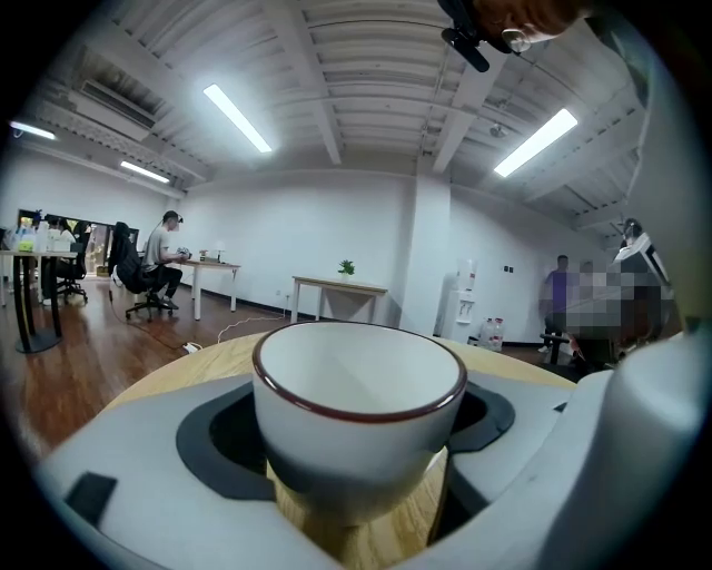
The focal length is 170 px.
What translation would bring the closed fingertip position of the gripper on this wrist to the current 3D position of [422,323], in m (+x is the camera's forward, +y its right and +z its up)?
(2.293, 0.981, -0.514)

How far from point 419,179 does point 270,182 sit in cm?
261.6

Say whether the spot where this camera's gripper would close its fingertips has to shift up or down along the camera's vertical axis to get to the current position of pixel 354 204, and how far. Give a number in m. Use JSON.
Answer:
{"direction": "up", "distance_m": 1.364}

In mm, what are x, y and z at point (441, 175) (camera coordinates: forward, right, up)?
(2169, 1309, 1710)

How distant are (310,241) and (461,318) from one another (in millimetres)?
2570

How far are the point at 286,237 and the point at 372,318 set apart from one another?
6.529 ft

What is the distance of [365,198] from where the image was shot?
2.521 m

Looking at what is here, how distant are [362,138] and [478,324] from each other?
11.537 feet

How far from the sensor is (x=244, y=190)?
2727 millimetres

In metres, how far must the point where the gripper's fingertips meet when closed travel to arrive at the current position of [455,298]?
2.463

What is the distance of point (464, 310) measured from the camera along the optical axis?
6.830ft

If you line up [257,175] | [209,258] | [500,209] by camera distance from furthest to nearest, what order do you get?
[257,175]
[500,209]
[209,258]

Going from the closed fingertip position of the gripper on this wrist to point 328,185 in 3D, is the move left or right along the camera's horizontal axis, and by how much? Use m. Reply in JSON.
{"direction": "left", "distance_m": 0.470}

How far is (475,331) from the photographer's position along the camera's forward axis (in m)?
2.460

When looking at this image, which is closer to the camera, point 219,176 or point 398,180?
point 398,180

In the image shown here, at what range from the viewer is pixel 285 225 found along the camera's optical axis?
2690 mm

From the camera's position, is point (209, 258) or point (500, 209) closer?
point (209, 258)

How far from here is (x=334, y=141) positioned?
6.189ft

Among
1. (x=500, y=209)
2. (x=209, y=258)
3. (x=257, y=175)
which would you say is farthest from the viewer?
(x=257, y=175)

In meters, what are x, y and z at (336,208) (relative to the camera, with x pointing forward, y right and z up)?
(2.582, -0.321, 1.253)

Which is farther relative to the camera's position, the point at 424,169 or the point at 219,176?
the point at 219,176

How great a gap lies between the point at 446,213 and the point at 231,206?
3942 millimetres

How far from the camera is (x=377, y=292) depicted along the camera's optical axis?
5.337ft

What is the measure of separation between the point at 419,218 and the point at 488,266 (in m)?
1.430

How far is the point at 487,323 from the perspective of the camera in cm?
218.0

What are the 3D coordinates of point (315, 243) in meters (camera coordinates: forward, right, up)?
(2.663, -0.669, 0.696)

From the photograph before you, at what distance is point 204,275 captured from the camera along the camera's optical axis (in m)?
2.955
